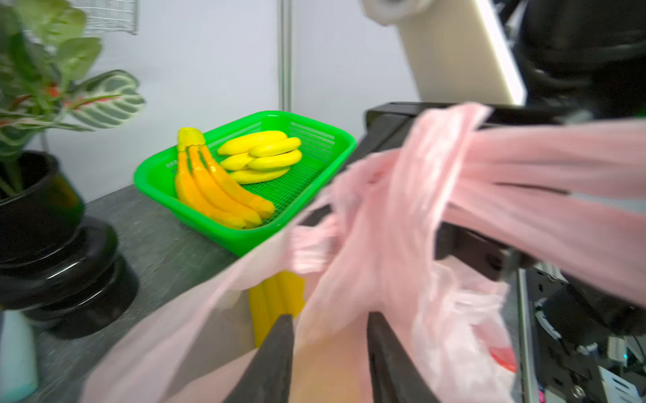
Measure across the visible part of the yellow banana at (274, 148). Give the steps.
True size ≈ 12.1 cm
Edge pixels: (249, 154), (301, 142)
Size in pixels = √((301 - 249)² + (154 - 142)²) = 53 px
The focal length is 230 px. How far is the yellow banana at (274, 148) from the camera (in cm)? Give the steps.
Distance from the camera = focal length · true size / size in pixels = 230 · 12.1 / 53 = 52.5 cm
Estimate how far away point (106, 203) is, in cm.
41.9
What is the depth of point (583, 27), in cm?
9.4
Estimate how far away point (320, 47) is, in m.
0.656
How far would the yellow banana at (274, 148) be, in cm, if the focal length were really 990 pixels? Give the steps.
Distance from the camera = focal length · true size / size in pixels = 990 · 12.1 / 53 = 226.0 cm
